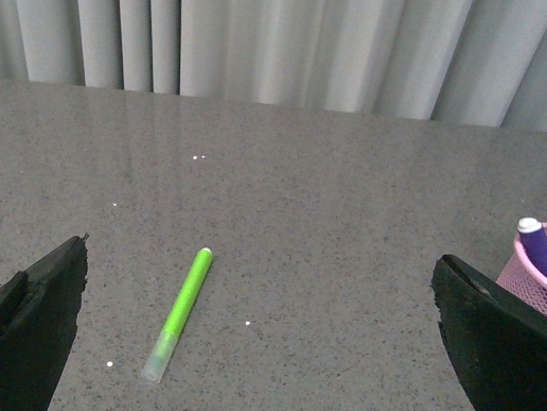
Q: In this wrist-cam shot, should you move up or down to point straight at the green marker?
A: Down
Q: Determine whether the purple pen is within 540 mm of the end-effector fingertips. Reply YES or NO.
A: YES
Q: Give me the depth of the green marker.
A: 336 mm
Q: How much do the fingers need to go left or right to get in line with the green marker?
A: Left 47 mm
